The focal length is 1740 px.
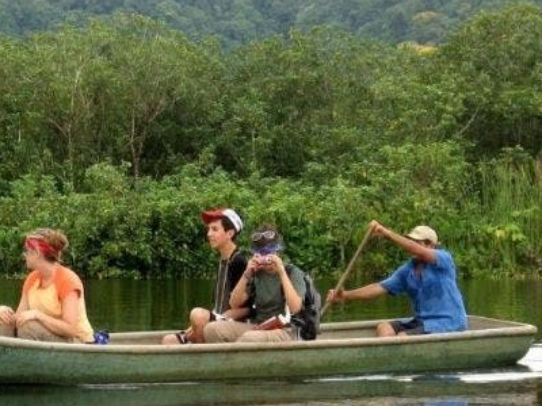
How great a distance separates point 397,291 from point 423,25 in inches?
1763

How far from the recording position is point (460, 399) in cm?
1267

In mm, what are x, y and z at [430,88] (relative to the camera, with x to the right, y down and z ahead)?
(2889, -2084, 31989)

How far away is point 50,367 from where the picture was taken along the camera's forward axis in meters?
12.8

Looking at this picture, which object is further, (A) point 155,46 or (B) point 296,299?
(A) point 155,46

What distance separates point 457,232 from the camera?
28.5 m

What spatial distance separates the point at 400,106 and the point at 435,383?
1939cm

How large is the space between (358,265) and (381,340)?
1505 cm

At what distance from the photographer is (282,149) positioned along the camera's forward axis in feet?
115

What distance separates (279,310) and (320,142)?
20.9 m

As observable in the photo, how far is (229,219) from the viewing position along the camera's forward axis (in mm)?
13142

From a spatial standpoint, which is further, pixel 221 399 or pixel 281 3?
pixel 281 3

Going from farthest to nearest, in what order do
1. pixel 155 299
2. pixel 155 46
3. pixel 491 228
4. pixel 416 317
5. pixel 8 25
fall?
pixel 8 25
pixel 155 46
pixel 491 228
pixel 155 299
pixel 416 317

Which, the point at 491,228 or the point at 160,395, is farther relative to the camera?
the point at 491,228

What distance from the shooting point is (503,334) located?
569 inches

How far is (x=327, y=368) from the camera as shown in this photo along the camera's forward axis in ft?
45.0

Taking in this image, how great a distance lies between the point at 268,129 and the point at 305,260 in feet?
22.9

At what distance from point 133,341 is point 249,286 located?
1.74 m

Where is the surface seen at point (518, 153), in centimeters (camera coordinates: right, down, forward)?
(448, -90, 3207)

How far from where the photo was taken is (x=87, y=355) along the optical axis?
12697mm

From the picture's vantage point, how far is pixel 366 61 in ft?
119

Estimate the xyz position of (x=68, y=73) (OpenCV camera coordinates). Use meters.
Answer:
(-3.93, -2.52, 33.71)

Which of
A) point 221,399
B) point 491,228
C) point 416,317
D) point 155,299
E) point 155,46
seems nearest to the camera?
point 221,399
